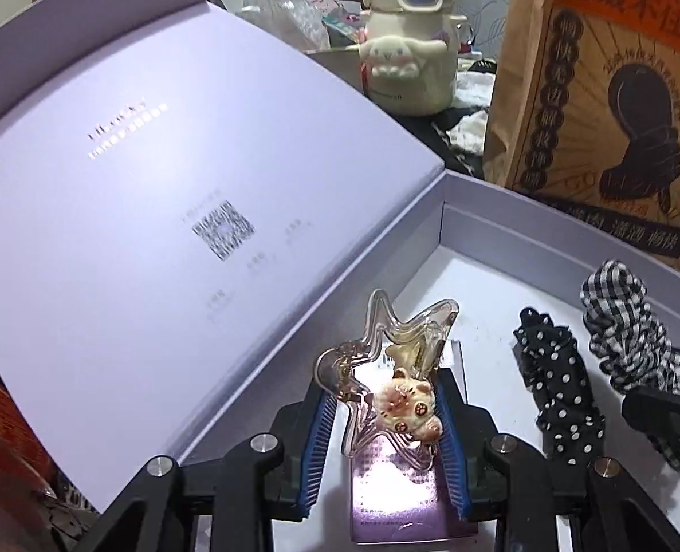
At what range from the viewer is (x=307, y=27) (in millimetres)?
255

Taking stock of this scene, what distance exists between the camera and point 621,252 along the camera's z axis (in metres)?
0.132

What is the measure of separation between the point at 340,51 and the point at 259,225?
5.69 inches

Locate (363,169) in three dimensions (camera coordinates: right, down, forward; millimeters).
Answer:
(10, -50, 160)

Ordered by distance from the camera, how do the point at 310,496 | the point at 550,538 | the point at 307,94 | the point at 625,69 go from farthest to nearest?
the point at 307,94, the point at 625,69, the point at 310,496, the point at 550,538

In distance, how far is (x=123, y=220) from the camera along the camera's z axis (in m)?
0.121

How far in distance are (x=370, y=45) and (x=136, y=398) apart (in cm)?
32.3

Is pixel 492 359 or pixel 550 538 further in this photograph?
pixel 492 359

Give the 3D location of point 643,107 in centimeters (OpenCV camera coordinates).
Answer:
(14.2, -8.4, 10.7)

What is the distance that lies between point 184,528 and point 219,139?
14.7 cm

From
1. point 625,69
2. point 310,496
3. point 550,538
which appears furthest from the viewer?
point 625,69

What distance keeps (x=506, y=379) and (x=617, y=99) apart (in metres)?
0.151

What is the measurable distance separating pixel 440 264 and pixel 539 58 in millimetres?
130

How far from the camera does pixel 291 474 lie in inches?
2.81

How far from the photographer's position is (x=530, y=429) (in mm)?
135

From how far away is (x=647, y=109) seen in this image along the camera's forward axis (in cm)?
10.6

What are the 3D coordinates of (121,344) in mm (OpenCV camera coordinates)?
(-78, 23, 106)

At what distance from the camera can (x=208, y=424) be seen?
0.106 metres

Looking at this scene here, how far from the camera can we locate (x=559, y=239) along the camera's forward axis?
154mm

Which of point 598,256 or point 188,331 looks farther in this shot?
point 598,256

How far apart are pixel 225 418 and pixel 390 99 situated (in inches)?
12.45

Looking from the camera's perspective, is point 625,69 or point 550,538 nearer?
point 550,538

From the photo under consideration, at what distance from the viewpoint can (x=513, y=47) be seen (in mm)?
149
